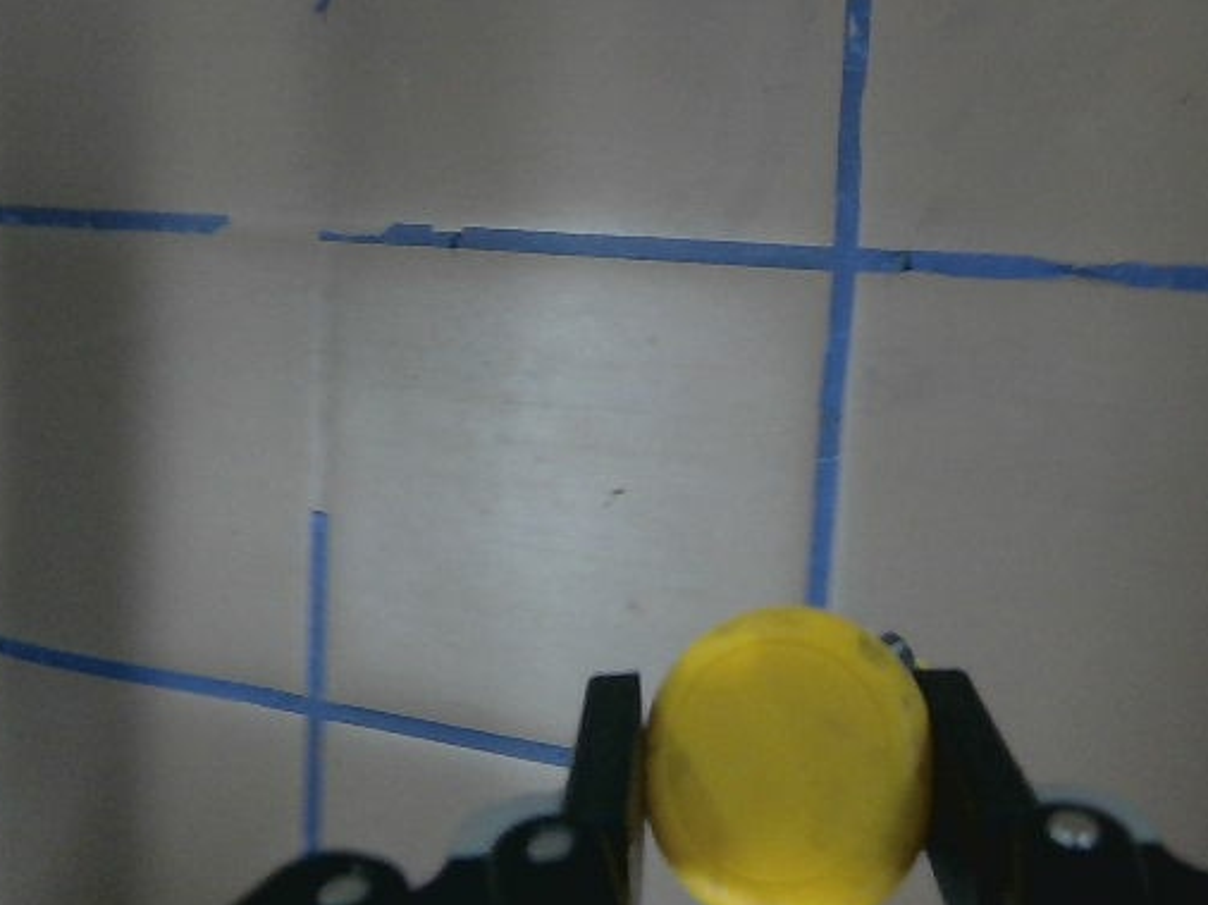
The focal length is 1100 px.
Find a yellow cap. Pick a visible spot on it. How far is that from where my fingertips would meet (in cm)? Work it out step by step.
Where the fingertips would meet: pixel (778, 749), depth: about 16.0 cm
Yellow cap: pixel (789, 729), depth: about 14.0 cm
Ahead = object depth - fingertip depth = 14.0 - 16.0 = -2.0 cm
Right of the fingertips: about 0.0 cm
Down from the fingertips: about -1.0 cm
Total distance = sqrt(ahead^2 + right^2 + down^2) = sqrt((-2.0)^2 + 0.0^2 + (-1.0)^2) = 2.2 cm
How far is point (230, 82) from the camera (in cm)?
53.0
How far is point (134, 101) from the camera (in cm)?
54.6
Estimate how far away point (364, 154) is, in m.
0.514
